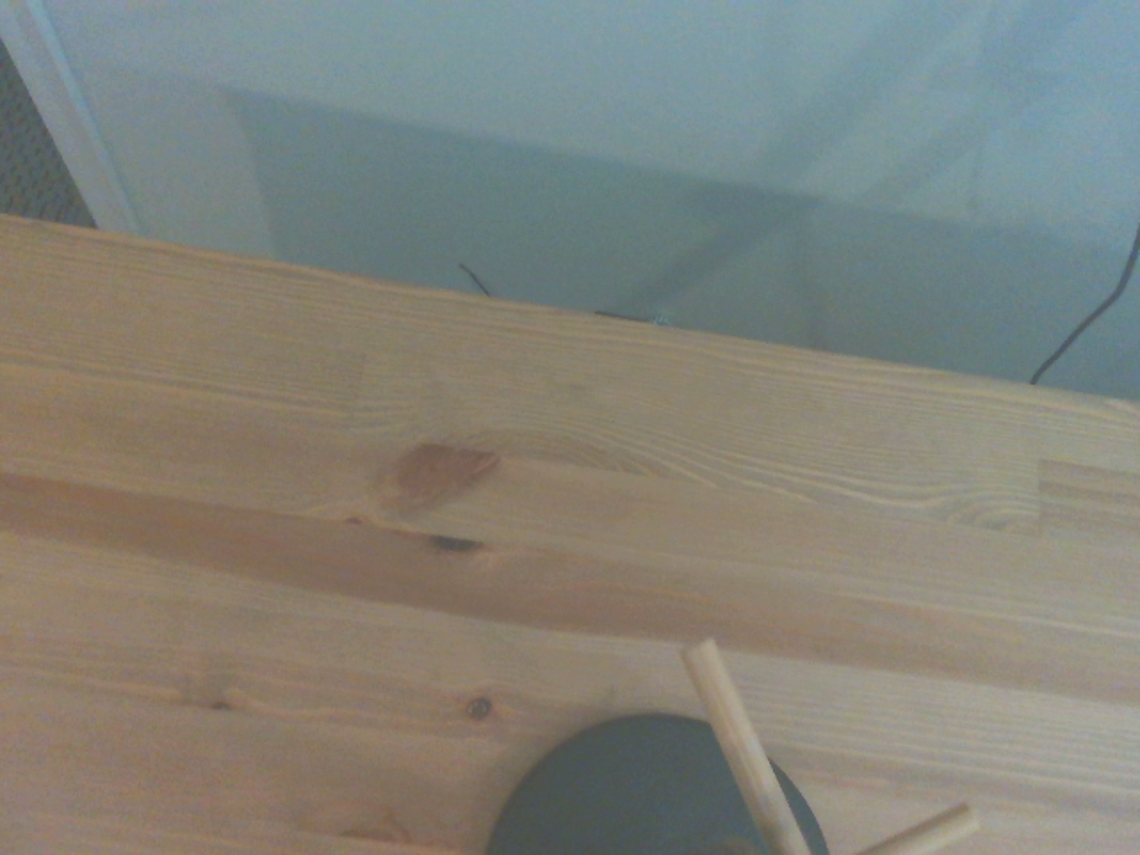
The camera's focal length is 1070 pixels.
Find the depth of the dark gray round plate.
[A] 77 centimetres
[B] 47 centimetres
[B]
